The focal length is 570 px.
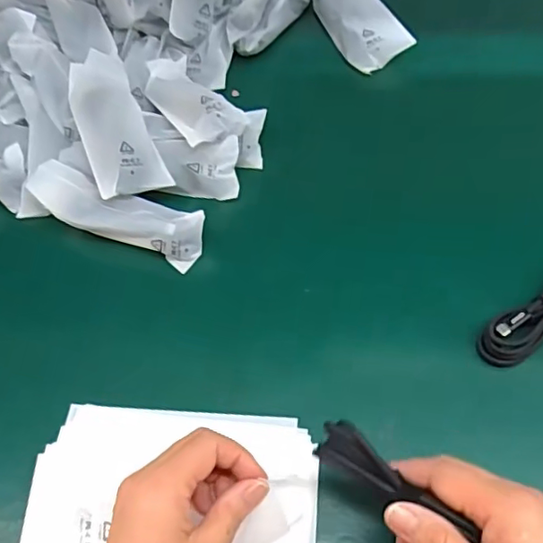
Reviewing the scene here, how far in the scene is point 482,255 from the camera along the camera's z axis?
0.542 m

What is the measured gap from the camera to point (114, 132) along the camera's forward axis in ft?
1.588

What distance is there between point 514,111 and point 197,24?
319 millimetres

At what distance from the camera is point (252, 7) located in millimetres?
544

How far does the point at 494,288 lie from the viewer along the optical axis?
0.544m

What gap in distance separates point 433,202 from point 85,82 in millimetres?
338

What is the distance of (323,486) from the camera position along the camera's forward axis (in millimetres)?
364

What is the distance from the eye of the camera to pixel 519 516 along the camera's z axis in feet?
0.877

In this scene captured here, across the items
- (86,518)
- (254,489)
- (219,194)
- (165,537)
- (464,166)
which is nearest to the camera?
(165,537)

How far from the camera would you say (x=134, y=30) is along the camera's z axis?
0.570m

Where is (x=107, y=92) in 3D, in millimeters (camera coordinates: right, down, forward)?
(-146, -159, 508)

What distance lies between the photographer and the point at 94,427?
391mm

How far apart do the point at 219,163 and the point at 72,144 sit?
0.143m

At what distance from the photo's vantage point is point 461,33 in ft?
1.914

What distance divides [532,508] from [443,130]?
1.222ft

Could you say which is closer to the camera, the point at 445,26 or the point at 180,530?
the point at 180,530

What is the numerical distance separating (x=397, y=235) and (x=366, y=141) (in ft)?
0.313

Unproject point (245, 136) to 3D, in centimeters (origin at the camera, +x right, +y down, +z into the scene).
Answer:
(-2.3, -11.7, 49.6)

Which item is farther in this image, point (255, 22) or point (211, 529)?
point (255, 22)

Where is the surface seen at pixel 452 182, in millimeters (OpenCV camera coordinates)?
(172, -85, 543)

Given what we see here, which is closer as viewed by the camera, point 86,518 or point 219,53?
point 86,518

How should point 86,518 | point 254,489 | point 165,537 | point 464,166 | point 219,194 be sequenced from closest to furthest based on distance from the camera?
point 165,537, point 254,489, point 86,518, point 219,194, point 464,166
